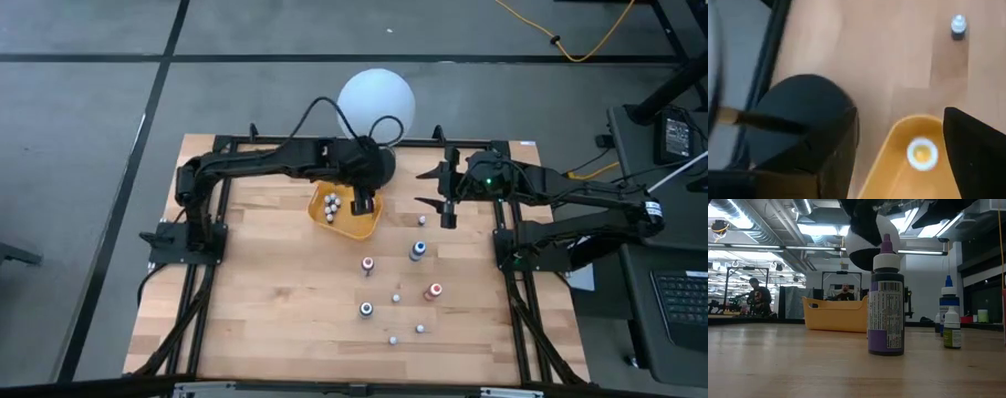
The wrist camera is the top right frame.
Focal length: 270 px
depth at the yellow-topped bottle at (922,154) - 23 cm
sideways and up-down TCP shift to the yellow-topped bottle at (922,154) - 3 cm right, 9 cm down
